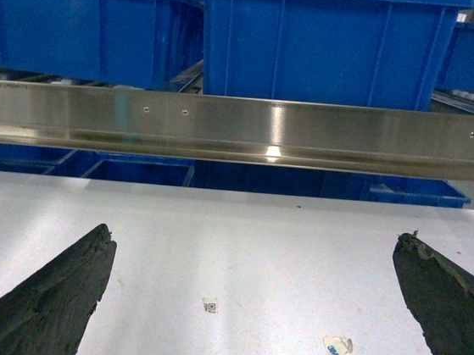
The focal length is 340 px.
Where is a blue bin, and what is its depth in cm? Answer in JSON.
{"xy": [334, 44], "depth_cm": 45.3}
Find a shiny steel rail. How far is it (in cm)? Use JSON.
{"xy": [327, 139], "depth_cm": 45.0}
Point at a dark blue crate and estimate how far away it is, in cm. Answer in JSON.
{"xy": [110, 21], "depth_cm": 58.3}
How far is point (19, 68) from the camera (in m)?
0.63
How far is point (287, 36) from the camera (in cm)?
45.2
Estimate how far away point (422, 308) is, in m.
0.09
